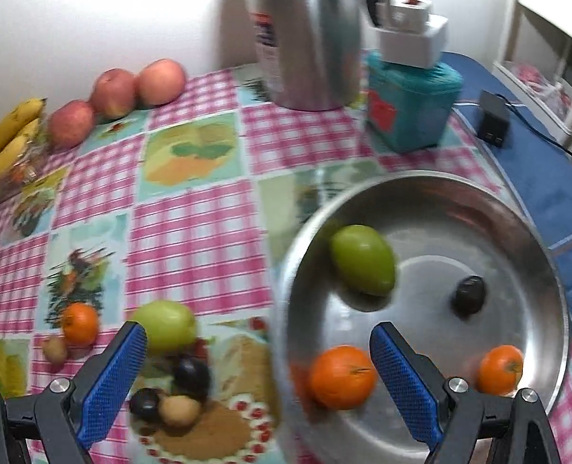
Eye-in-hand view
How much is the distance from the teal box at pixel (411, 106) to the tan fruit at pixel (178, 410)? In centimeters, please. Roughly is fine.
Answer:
29
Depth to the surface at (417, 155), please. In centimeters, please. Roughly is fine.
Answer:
27
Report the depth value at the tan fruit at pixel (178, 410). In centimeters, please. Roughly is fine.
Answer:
15
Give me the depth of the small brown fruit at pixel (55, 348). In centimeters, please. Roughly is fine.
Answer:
17
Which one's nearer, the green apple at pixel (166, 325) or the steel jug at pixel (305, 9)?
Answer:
green apple
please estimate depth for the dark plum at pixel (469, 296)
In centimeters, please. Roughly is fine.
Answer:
17
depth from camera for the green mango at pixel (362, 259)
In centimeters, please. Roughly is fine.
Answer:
18
